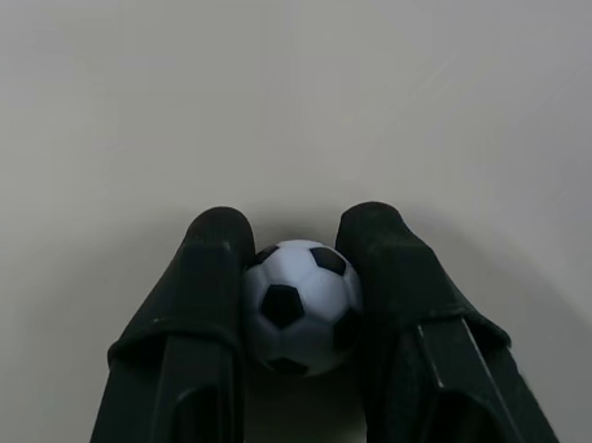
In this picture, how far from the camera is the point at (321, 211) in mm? 104 mm
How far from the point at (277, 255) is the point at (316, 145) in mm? 41 mm
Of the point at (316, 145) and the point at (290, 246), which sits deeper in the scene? the point at (316, 145)
